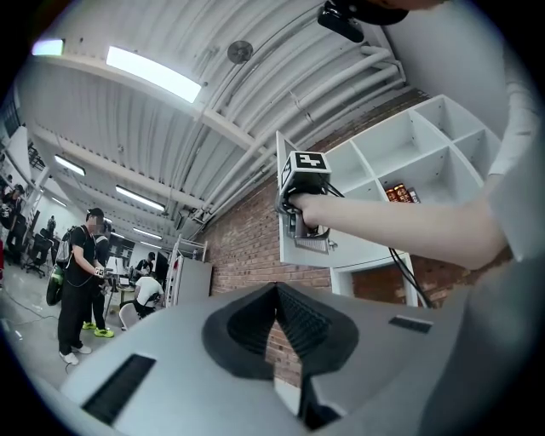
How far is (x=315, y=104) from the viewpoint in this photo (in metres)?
0.928

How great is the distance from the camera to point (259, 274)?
3.992 feet

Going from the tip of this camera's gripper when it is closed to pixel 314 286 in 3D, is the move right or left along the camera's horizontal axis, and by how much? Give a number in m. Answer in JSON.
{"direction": "right", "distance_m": 0.272}

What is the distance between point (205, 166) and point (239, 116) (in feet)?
3.464

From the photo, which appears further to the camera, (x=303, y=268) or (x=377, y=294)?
(x=303, y=268)

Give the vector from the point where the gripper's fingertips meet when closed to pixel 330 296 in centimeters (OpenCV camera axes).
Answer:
(3.3, 0.3, -3.1)

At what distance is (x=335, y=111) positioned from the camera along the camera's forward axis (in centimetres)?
92.7

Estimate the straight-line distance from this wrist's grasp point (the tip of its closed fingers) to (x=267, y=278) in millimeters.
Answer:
1131

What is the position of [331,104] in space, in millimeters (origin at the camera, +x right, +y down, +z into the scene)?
(512, -1003, 850)

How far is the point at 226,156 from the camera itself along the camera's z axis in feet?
5.941

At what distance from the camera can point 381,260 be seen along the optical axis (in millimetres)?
357

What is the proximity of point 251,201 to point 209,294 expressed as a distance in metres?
1.661

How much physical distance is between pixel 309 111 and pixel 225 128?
0.918 m

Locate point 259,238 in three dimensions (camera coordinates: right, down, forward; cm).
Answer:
(-15.5, 22.9, 140.8)

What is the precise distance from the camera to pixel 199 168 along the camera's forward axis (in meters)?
1.988

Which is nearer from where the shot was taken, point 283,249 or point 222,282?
point 283,249

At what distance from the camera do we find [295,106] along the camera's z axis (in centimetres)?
92.0

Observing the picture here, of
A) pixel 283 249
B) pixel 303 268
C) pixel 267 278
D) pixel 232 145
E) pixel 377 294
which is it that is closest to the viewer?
pixel 283 249

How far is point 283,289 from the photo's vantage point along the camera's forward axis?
95 mm

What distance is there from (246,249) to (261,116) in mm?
1630

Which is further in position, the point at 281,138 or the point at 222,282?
the point at 222,282

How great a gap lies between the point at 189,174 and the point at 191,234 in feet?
7.981

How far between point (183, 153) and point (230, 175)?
0.909 m

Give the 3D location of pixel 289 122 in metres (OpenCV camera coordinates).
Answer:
(0.158, -0.966, 1.109)

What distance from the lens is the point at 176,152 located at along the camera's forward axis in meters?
1.638

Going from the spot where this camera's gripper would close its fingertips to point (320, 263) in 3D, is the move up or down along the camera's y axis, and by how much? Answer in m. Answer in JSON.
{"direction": "down", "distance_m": 0.098}

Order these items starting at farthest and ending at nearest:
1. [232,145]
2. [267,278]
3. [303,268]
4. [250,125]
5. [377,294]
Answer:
[232,145] > [250,125] > [267,278] > [303,268] > [377,294]
